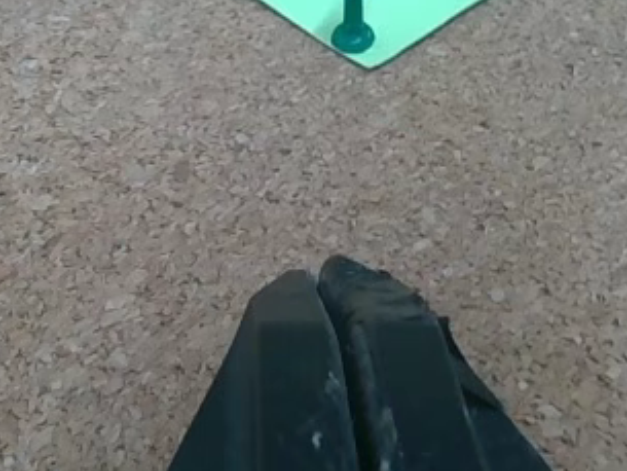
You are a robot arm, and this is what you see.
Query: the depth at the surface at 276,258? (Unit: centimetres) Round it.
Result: ~11 centimetres
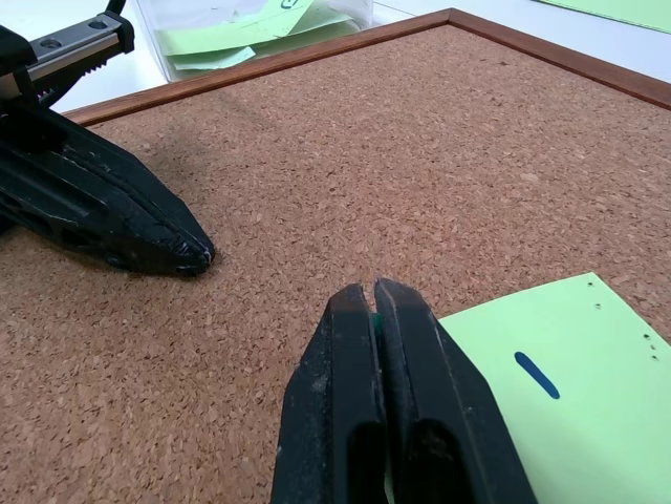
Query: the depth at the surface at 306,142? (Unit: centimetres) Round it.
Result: ~17 centimetres
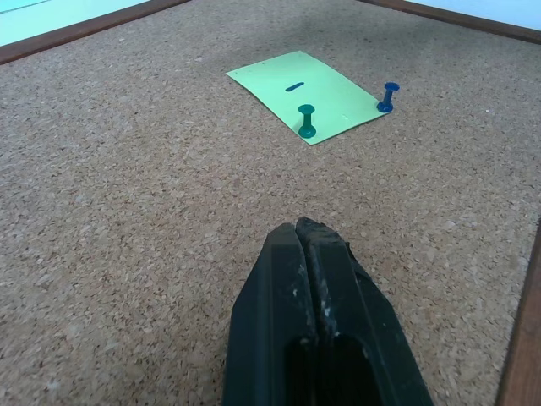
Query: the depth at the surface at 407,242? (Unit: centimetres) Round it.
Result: ~11 centimetres
